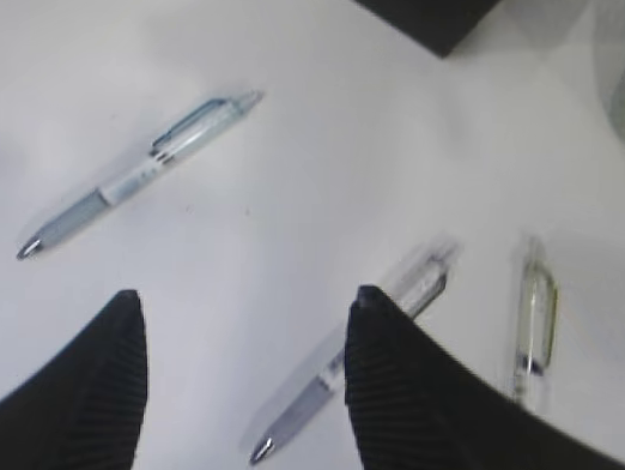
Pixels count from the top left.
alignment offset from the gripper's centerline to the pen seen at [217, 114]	Left by 10 millimeters, down by 21 millimeters
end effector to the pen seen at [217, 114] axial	191 millimeters
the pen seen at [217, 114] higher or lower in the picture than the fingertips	Higher
